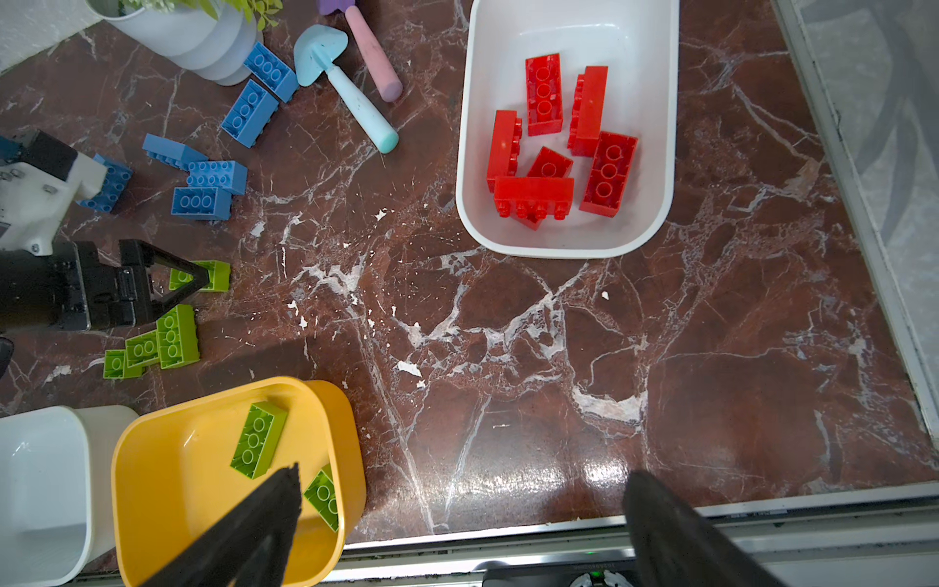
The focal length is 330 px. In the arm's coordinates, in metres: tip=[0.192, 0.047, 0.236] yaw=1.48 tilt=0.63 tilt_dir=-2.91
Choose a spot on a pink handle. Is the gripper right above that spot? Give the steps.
Pink handle: pixel (376, 59)
Spot straight below the gripper: (508, 382)
Gap right in the image: about -0.128 m
Gap up in the image: about 0.316 m
Image right, in the arm's axes = (cos(yaw), sin(yaw)) = (cos(1.48), sin(1.48)) = (0.091, 0.996)
Image up, in the arm's axes = (-sin(yaw), cos(yaw)) = (-0.996, 0.091)
Move = gap right * image right + gap up * image up = -0.128 * (0.091, 0.996) + 0.316 * (-0.996, 0.091) = (-0.326, -0.099) m
Target = tip + move = (0.192, 0.047) + (-0.326, -0.099) = (-0.134, -0.052) m
Length of the move = sqrt((-0.326)^2 + (-0.099)^2) = 0.341 m
Lined up (within 0.02 m)? 0.341 >= 0.02, so no
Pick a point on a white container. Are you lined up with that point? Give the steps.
White container: pixel (617, 33)
Spot straight below the gripper: (508, 382)
Gap right in the image: about 0.113 m
Gap up in the image: about 0.312 m
Image right, in the arm's axes = (cos(yaw), sin(yaw)) = (cos(1.48), sin(1.48)) = (0.091, 0.996)
Image up, in the arm's axes = (-sin(yaw), cos(yaw)) = (-0.996, 0.091)
Move = gap right * image right + gap up * image up = 0.113 * (0.091, 0.996) + 0.312 * (-0.996, 0.091) = (-0.300, 0.141) m
Target = tip + move = (0.192, 0.047) + (-0.300, 0.141) = (-0.108, 0.188) m
Length of the move = sqrt((-0.300)^2 + 0.141^2) = 0.331 m
Lined up (within 0.02 m)? 0.331 >= 0.02, so no
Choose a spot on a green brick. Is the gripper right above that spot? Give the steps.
Green brick: pixel (265, 420)
Spot straight below the gripper: (508, 382)
Gap right in the image: about -0.247 m
Gap up in the image: about -0.038 m
Image right, in the arm's axes = (cos(yaw), sin(yaw)) = (cos(1.48), sin(1.48)) = (0.091, 0.996)
Image up, in the arm's axes = (-sin(yaw), cos(yaw)) = (-0.996, 0.091)
Move = gap right * image right + gap up * image up = -0.247 * (0.091, 0.996) + (-0.038) * (-0.996, 0.091) = (0.015, -0.249) m
Target = tip + move = (0.192, 0.047) + (0.015, -0.249) = (0.207, -0.202) m
Length of the move = sqrt(0.015^2 + (-0.249)^2) = 0.249 m
Lined up (within 0.02 m)? 0.249 >= 0.02, so no
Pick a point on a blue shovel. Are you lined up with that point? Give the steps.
Blue shovel: pixel (321, 45)
Spot straight below the gripper: (508, 382)
Gap right in the image: about -0.194 m
Gap up in the image: about 0.342 m
Image right, in the arm's axes = (cos(yaw), sin(yaw)) = (cos(1.48), sin(1.48)) = (0.091, 0.996)
Image up, in the arm's axes = (-sin(yaw), cos(yaw)) = (-0.996, 0.091)
Move = gap right * image right + gap up * image up = -0.194 * (0.091, 0.996) + 0.342 * (-0.996, 0.091) = (-0.358, -0.162) m
Target = tip + move = (0.192, 0.047) + (-0.358, -0.162) = (-0.166, -0.115) m
Length of the move = sqrt((-0.358)^2 + (-0.162)^2) = 0.393 m
Lined up (within 0.02 m)? 0.393 >= 0.02, so no
